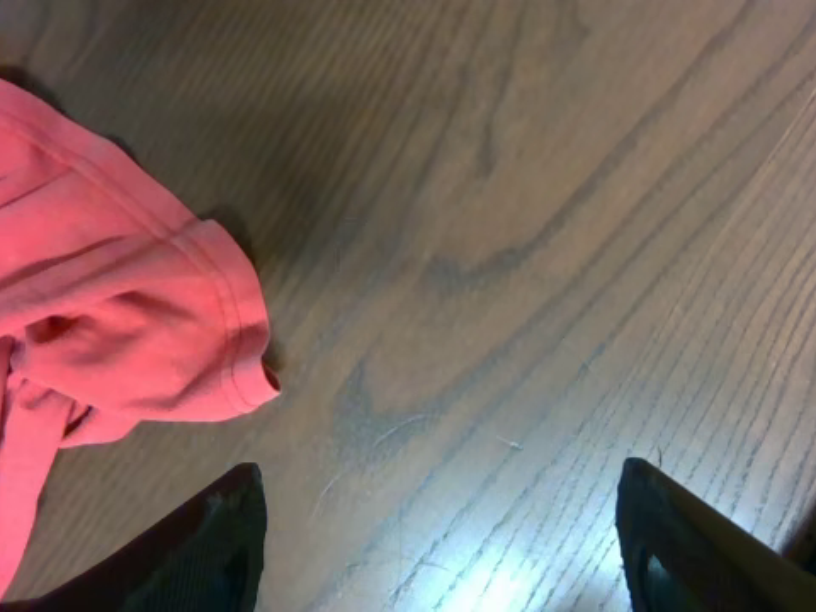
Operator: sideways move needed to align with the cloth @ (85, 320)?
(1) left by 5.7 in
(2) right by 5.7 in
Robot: 1
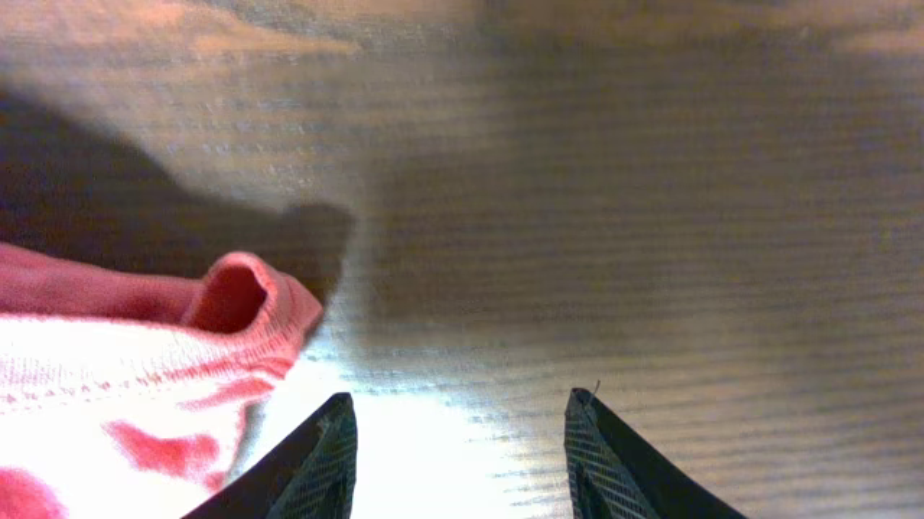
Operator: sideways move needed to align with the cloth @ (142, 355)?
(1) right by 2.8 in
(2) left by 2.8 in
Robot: 2
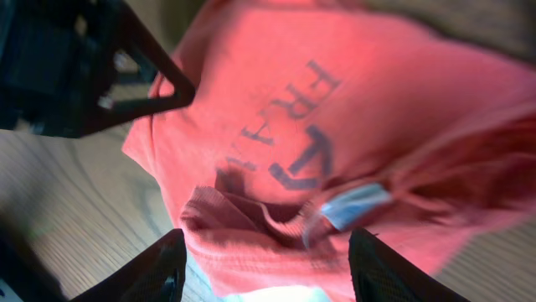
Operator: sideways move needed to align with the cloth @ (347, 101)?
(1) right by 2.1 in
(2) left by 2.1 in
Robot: 1
